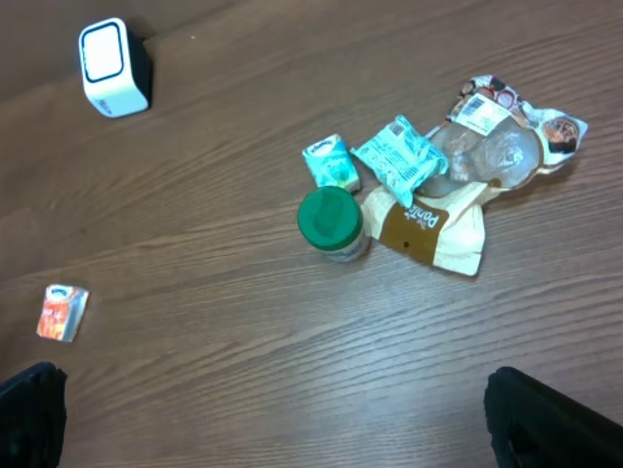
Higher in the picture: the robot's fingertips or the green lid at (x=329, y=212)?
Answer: The green lid at (x=329, y=212).
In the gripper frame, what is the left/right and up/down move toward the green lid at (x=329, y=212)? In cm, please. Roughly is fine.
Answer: 4 cm right and 9 cm down.
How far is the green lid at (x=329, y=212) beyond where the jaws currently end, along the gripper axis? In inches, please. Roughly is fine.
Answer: About 13 in.
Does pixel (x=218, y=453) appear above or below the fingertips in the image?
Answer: Below.
